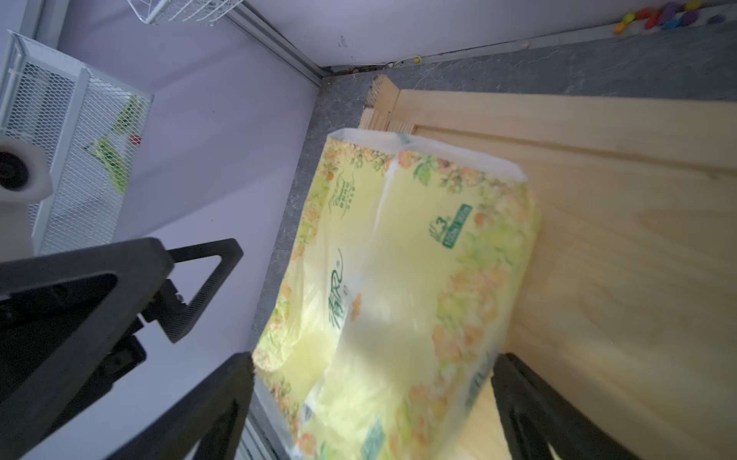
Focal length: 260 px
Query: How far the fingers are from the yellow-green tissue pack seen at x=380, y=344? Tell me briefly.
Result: Measured from the fingertips, the yellow-green tissue pack seen at x=380, y=344 is 13 mm away.
